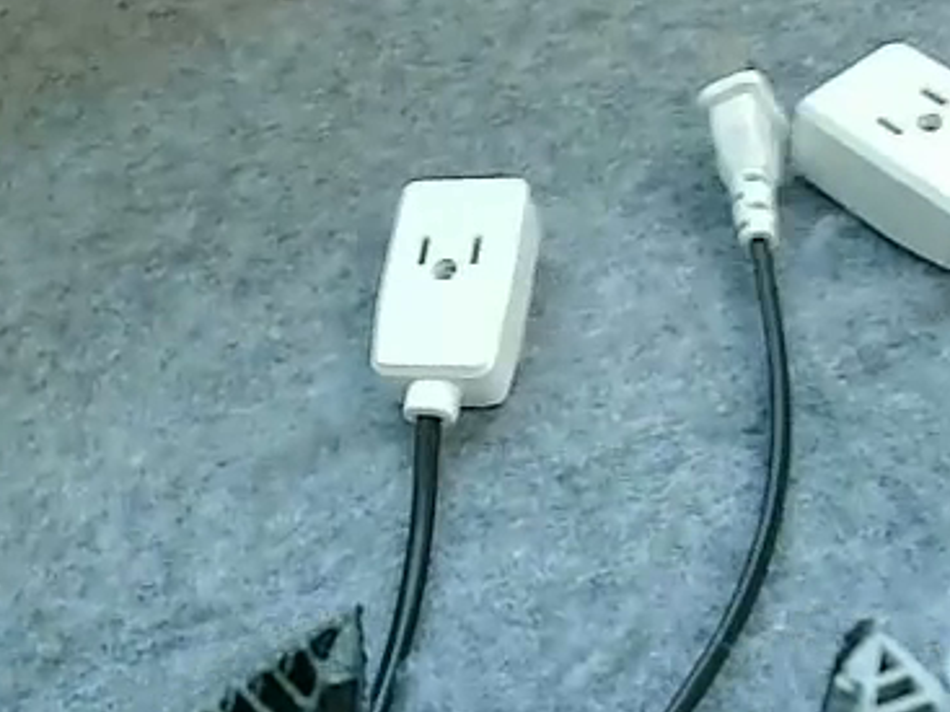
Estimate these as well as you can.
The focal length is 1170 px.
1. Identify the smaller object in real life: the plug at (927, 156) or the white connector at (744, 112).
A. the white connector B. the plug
A
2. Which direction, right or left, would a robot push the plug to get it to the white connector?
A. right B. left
B
